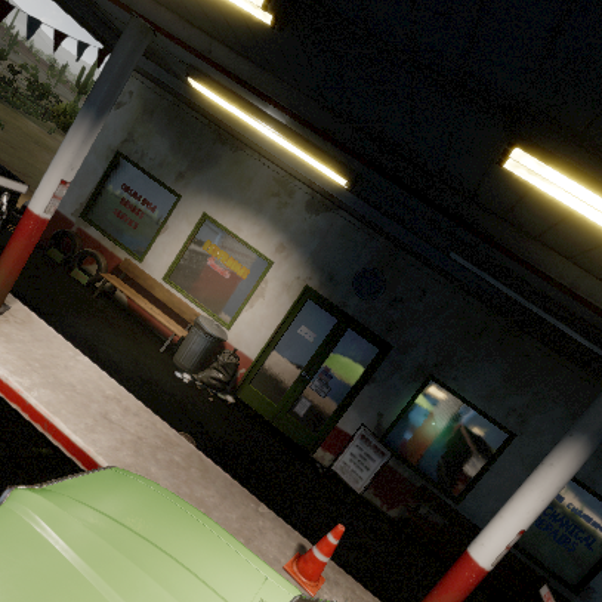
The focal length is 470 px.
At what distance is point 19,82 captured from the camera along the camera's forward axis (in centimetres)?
5412

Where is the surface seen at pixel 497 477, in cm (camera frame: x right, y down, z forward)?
(335, 302, 791)

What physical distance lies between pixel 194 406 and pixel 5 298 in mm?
3090

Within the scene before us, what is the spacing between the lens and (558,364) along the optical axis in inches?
307

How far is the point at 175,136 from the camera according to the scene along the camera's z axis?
31.2 ft

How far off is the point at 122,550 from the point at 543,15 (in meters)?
3.35

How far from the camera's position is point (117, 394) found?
594 centimetres

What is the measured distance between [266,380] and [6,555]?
22.1 feet

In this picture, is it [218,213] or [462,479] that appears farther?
[218,213]

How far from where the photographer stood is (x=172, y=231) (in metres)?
9.44

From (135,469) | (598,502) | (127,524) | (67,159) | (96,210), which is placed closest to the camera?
(127,524)

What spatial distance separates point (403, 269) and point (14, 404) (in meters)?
6.21

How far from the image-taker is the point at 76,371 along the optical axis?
19.1ft

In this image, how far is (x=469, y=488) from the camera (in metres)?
7.98

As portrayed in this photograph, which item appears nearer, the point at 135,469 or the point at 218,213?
the point at 135,469

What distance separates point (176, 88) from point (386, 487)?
8415 mm

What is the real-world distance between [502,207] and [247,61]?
2929 mm

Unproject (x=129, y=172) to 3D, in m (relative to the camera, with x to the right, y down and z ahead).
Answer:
(-3.49, -2.57, 9.77)

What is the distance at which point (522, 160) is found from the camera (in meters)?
2.62

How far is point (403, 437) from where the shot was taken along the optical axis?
834cm

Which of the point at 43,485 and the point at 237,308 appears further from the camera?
the point at 237,308

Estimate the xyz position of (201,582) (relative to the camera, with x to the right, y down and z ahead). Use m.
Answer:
(-0.62, 1.77, 2.82)

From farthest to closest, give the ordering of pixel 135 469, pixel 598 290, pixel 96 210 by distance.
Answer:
pixel 96 210 → pixel 135 469 → pixel 598 290
